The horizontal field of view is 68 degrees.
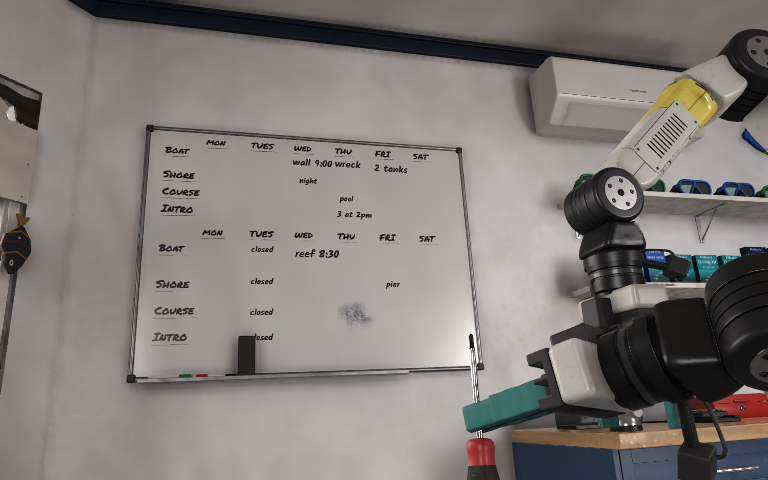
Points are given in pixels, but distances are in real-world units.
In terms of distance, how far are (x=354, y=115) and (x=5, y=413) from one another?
60.45 inches

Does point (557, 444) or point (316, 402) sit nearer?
point (557, 444)

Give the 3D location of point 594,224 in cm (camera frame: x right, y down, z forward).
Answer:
(26.3, -1.9, 70.8)

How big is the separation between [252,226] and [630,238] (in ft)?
5.09

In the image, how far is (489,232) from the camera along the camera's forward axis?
2.28m

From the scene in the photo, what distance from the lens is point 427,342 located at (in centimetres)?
206.7

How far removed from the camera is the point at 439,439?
78.21 inches

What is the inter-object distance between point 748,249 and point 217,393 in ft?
7.15

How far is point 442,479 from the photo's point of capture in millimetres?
1949

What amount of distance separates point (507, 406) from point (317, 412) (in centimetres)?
149.9

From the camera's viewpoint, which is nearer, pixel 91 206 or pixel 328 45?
pixel 91 206

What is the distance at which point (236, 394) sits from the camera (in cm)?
186.0

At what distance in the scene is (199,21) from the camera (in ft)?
7.24

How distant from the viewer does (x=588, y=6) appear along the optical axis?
2334 mm

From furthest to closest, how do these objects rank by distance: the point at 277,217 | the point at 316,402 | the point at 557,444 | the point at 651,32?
the point at 651,32 > the point at 277,217 > the point at 316,402 > the point at 557,444

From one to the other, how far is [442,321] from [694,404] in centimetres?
96.1

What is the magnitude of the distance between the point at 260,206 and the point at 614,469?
1.40m

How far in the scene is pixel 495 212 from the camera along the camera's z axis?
7.609 feet

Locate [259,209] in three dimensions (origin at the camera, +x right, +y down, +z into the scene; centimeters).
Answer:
(-45.1, -11.1, 205.4)

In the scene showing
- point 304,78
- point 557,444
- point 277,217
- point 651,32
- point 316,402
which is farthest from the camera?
point 651,32

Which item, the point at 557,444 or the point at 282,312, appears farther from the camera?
the point at 282,312

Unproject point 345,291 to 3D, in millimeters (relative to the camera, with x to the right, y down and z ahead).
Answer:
(-139, 186, 2045)

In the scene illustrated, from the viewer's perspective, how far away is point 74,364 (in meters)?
1.77
